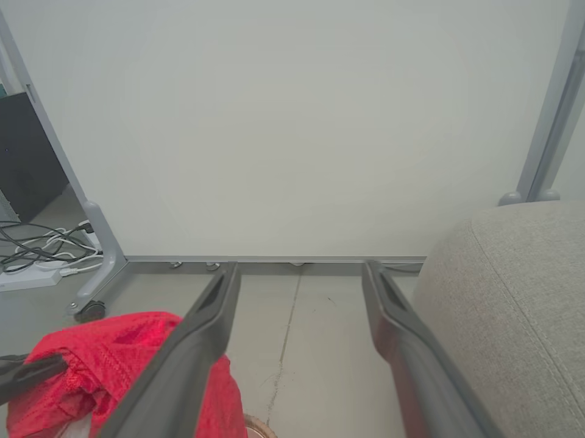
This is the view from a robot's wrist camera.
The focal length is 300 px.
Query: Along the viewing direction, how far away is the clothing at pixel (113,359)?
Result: Approximately 19.1 cm.
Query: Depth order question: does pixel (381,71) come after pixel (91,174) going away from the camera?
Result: No.
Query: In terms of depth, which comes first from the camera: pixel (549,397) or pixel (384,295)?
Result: Pixel (384,295).
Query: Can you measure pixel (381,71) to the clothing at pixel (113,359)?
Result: Approximately 53.8 cm.
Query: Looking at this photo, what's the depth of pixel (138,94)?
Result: Approximately 57.1 cm.
